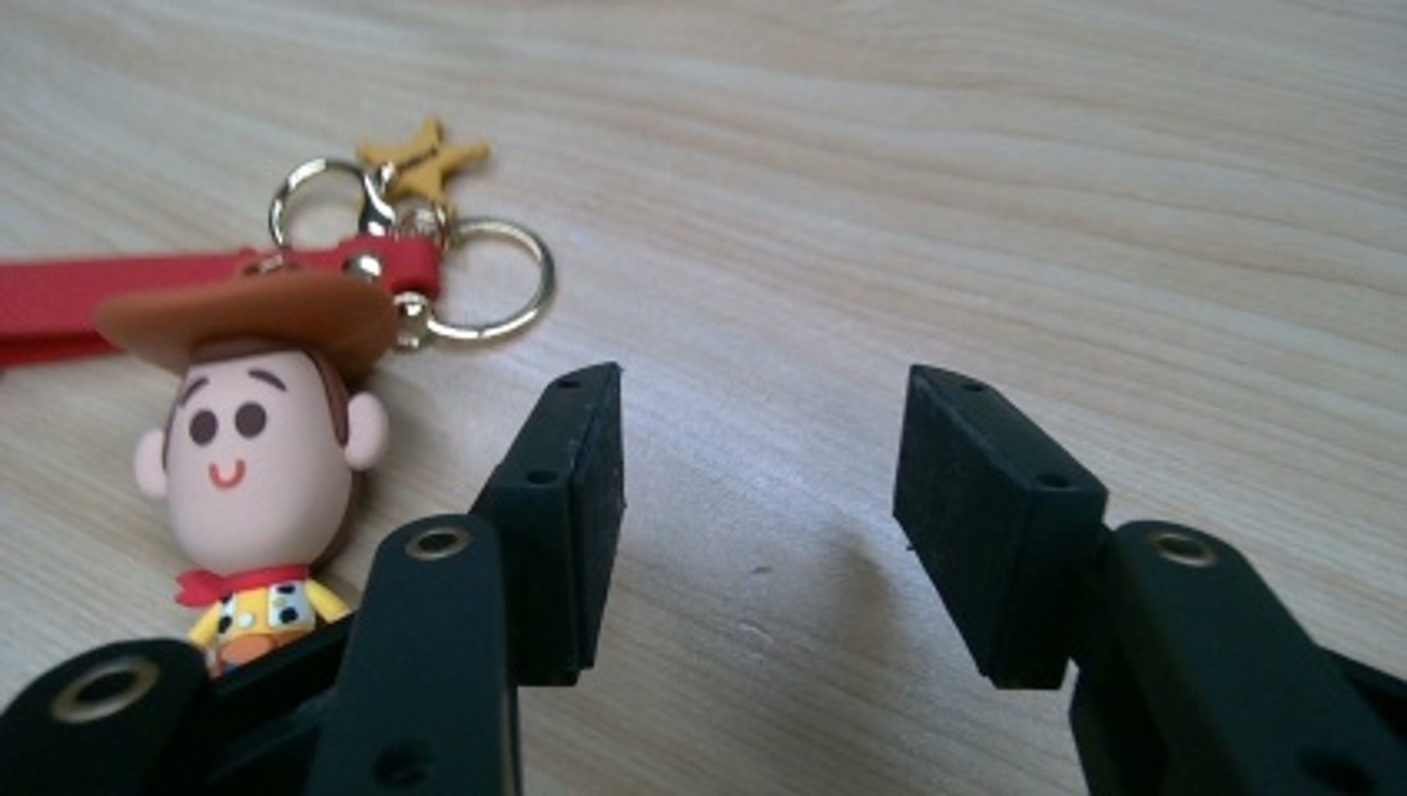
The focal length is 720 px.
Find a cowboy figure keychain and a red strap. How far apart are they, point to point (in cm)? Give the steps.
Cowboy figure keychain: at (270, 323), depth ≈ 10.5 cm
Red strap: at (54, 290), depth ≈ 12.7 cm
Difference across the image ≈ 5.3 cm
Depth difference = 12.7 − 10.5 = 2.2 cm
Straight-line distance = √(difference across the image² + depth difference²) = √(5.3² + 2.2²) = 5.7 cm
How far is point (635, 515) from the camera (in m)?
0.12
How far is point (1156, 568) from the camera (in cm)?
6.2
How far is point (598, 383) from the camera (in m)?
0.09
